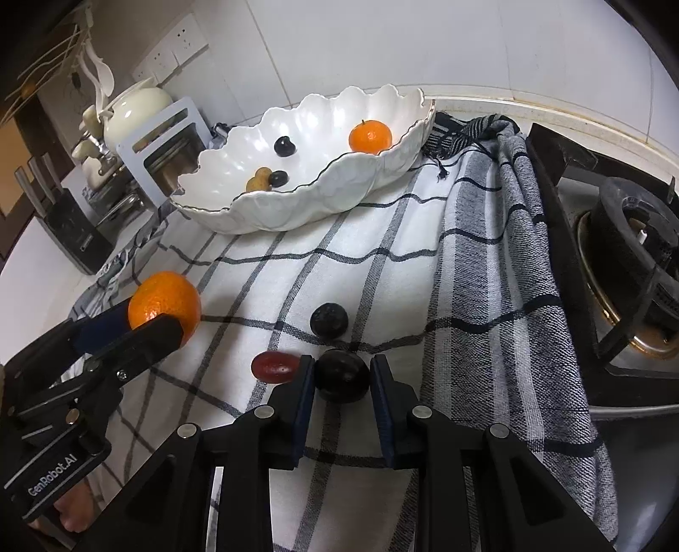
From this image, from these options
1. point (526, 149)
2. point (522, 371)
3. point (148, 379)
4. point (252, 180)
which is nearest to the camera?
point (522, 371)

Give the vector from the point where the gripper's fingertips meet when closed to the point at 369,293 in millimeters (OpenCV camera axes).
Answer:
(15, -36, 29)

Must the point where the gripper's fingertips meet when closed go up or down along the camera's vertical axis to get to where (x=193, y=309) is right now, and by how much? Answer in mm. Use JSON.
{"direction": "up", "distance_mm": 28}

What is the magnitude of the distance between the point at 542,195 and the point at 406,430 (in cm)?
14.9

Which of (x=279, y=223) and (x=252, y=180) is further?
(x=252, y=180)

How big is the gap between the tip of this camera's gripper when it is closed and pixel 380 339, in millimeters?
25

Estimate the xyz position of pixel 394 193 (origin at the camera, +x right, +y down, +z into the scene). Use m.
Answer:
(0.044, -0.085, 0.213)

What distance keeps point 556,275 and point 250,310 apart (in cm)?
19.1

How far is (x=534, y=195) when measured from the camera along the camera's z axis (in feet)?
0.387

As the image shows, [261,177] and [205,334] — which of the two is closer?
[205,334]

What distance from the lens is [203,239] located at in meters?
0.267

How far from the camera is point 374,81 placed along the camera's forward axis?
0.279 meters

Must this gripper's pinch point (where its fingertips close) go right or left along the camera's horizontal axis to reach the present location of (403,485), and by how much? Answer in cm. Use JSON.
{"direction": "right", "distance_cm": 2.6}

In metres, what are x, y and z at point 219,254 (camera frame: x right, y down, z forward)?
(-0.122, -0.037, 0.235)

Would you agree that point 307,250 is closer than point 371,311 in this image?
No

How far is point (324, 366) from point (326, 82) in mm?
392

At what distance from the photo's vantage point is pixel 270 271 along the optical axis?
201mm

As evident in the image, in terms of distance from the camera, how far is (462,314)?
123 millimetres

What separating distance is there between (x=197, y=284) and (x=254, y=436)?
0.196 m

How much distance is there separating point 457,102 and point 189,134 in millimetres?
462

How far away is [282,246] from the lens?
21.4 centimetres

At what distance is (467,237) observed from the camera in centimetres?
14.9

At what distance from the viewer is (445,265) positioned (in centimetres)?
13.8

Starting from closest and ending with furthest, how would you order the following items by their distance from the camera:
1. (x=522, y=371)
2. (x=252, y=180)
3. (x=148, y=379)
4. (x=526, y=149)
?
(x=522, y=371) < (x=526, y=149) < (x=148, y=379) < (x=252, y=180)

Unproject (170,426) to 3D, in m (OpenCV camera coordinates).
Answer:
(-0.126, 0.098, 0.141)

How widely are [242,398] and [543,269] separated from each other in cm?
17.8

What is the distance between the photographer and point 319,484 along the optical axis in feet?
0.341
